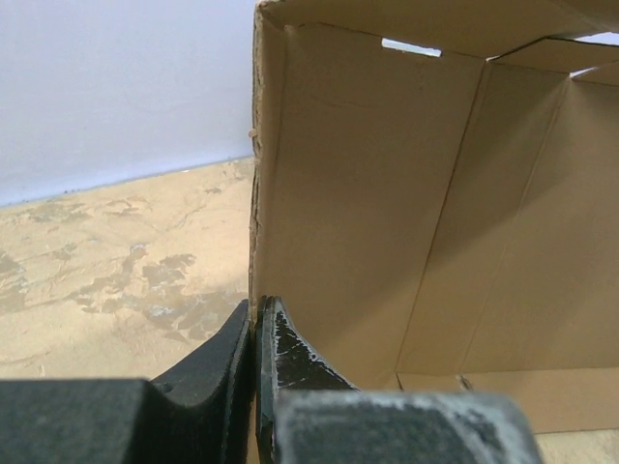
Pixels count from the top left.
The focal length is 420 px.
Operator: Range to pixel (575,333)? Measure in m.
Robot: 0.373 metres.
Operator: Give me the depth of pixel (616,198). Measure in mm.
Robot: Around 308 millimetres.
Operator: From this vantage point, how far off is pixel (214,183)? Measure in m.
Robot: I'd estimate 0.593 metres.
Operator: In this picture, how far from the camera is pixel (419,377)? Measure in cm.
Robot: I'd estimate 34.6 centimetres.
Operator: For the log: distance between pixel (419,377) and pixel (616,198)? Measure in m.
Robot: Best guess: 0.197 metres.
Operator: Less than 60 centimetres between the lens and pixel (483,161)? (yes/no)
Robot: Yes.
